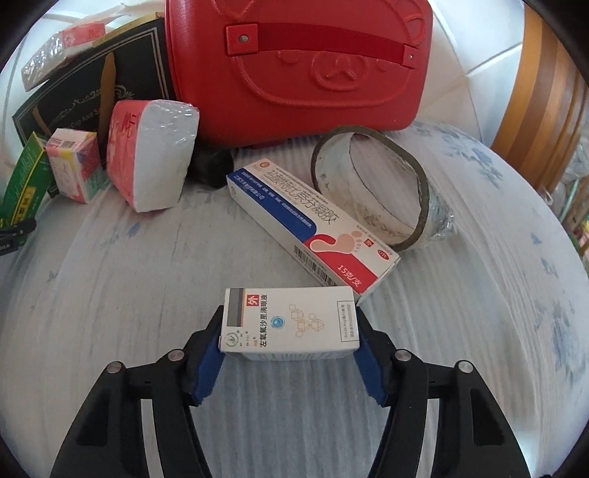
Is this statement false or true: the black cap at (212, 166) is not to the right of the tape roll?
True.
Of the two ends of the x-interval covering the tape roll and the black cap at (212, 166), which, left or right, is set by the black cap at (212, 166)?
Left.
